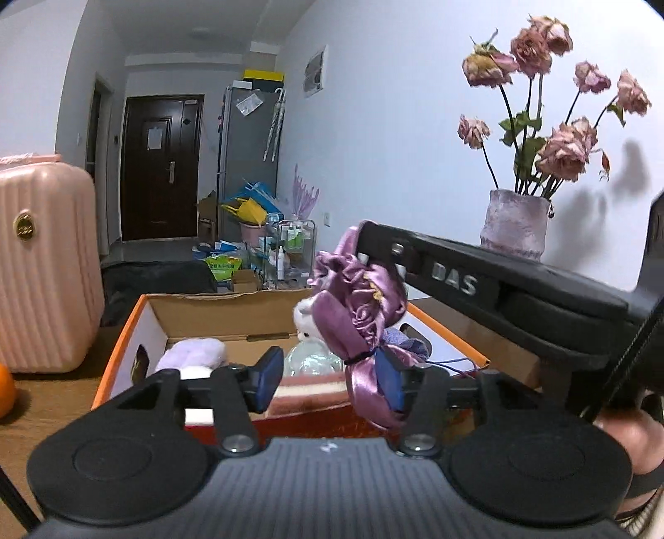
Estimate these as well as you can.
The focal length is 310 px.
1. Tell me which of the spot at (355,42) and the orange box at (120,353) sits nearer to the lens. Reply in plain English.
The orange box at (120,353), by the look of it.
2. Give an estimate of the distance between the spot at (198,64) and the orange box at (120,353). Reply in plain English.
The distance is about 180.4 inches.
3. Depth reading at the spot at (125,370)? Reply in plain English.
About 8.5 inches from the camera.
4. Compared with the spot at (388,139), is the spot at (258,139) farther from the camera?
Yes.
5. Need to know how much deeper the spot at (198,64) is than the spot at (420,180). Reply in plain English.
Estimated 86.7 inches.
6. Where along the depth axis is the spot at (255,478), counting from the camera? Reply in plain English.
The camera is 1.9 inches from the spot at (255,478).
